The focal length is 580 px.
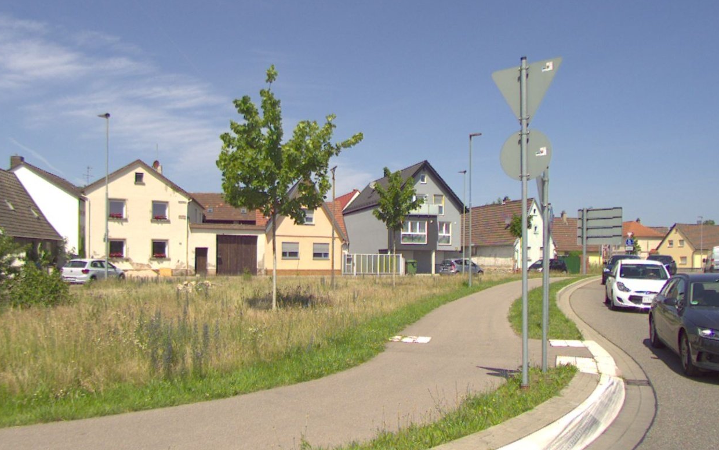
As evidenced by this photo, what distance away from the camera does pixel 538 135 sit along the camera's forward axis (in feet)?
23.6

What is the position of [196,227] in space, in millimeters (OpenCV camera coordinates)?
(-12181, 130, 41953)

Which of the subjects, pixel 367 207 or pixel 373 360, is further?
pixel 367 207

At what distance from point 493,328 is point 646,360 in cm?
461

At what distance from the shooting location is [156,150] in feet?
141

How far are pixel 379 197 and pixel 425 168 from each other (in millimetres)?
32022

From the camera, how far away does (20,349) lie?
6651mm

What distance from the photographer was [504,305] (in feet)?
68.9

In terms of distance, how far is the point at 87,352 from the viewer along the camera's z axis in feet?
23.8

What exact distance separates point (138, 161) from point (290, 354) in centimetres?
3465

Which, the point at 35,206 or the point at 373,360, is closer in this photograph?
the point at 373,360

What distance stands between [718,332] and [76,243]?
156 feet

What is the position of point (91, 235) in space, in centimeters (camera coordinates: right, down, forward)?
(-1843, 65, 3786)

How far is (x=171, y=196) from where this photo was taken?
41028mm

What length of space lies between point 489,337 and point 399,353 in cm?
302

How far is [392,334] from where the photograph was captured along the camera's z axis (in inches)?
512

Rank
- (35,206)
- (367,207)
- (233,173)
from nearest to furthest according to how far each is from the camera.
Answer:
(233,173) → (35,206) → (367,207)

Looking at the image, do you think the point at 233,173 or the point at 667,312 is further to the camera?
the point at 233,173

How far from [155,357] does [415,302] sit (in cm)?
1426

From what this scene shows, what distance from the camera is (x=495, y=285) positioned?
107ft

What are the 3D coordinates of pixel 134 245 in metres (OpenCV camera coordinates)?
(-16.01, 1.39, 39.36)

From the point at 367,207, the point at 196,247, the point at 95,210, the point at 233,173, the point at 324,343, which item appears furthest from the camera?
the point at 367,207

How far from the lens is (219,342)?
8.77m
